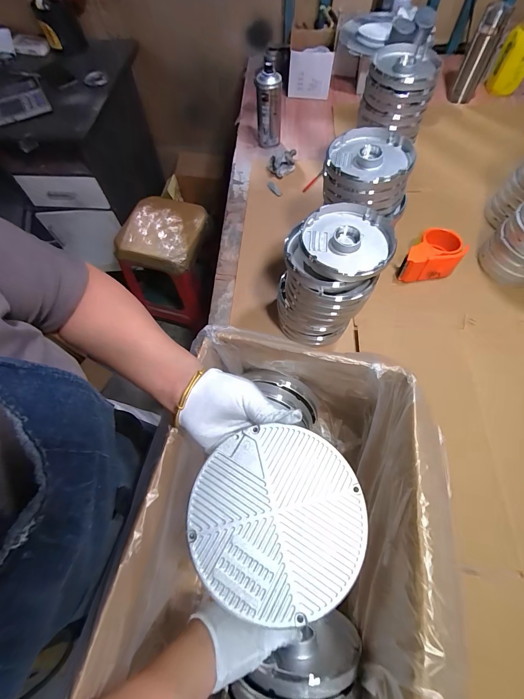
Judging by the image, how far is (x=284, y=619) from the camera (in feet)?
0.715

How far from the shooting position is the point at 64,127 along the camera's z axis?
35.33 inches

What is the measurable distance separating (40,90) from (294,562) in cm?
128.8

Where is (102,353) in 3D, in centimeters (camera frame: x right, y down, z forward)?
(-17.0, 0.5, 33.5)

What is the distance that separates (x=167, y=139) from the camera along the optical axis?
4.217 feet

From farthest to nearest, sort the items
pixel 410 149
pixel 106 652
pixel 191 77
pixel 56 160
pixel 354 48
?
pixel 191 77
pixel 56 160
pixel 354 48
pixel 410 149
pixel 106 652

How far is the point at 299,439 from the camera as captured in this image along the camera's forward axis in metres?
0.270

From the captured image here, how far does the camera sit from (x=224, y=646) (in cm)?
32.1

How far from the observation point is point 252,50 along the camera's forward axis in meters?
1.021

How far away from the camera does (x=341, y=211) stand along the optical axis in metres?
0.484

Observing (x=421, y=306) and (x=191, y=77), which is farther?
(x=191, y=77)

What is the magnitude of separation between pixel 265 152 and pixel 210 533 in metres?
0.914

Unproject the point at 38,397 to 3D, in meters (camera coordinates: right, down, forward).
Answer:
(-0.145, 0.031, 0.203)

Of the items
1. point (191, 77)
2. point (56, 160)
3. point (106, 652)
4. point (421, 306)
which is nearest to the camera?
point (106, 652)

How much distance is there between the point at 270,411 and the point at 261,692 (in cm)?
28.3

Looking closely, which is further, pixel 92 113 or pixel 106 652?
pixel 92 113

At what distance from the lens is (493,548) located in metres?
0.538

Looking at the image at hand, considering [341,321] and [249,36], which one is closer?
[341,321]

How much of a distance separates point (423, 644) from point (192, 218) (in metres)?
1.109

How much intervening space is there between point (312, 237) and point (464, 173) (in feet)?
2.051

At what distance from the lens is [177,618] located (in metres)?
0.413

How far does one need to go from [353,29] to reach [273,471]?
126.7 cm

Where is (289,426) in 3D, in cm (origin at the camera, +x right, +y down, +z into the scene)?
(2.4, 6.8, 27.6)
